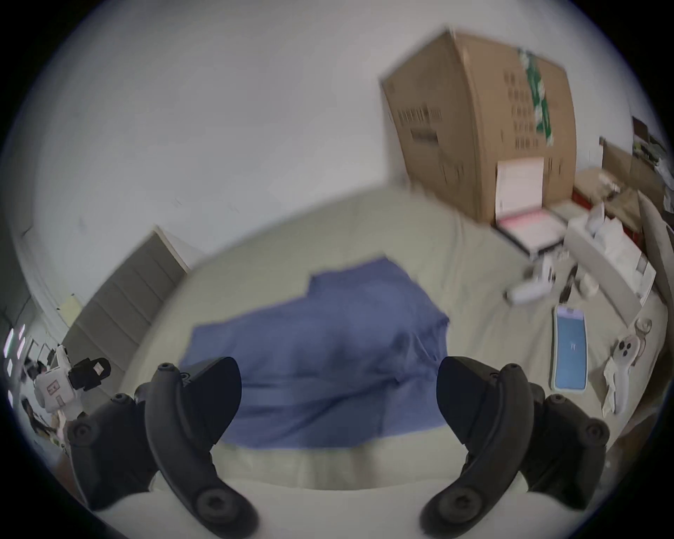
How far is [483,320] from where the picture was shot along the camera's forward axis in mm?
269

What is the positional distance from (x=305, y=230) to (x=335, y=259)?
0.313 m

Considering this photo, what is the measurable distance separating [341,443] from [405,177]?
1.060 m

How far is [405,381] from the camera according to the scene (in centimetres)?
25.2

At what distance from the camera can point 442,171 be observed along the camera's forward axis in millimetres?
542

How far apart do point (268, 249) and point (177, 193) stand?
2.413 ft

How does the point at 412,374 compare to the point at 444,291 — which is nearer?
the point at 412,374

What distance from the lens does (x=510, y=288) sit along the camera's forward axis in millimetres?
280

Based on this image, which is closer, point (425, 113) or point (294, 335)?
point (294, 335)

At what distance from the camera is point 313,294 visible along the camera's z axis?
1.547 feet

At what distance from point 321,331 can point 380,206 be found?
1.765 ft

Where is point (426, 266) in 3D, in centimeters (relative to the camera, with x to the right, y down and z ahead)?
(19.7, -0.6, 41.0)

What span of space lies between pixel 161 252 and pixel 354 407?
1.373 m

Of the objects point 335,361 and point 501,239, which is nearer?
point 335,361

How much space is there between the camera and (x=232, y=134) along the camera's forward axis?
733 mm

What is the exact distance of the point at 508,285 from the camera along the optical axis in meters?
0.291

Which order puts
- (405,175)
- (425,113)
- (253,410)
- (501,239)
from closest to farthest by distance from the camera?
(253,410)
(501,239)
(425,113)
(405,175)

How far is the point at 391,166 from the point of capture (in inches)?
35.21

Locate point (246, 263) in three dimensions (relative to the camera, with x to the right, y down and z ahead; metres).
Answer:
(-0.380, -0.028, 0.788)

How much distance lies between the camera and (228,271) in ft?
2.642

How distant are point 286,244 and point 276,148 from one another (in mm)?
482

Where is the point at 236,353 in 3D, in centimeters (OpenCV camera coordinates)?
(-23.7, 19.7, 40.7)

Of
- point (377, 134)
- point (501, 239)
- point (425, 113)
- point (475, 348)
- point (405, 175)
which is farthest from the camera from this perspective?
point (405, 175)
